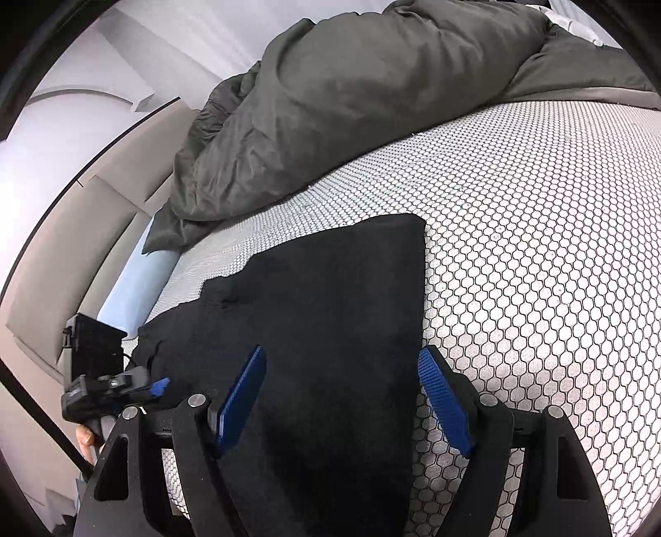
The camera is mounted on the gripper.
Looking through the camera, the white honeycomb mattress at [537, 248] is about 161mm away.
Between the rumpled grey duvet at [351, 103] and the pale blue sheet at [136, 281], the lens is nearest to the rumpled grey duvet.
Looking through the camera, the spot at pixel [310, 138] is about 414mm away.
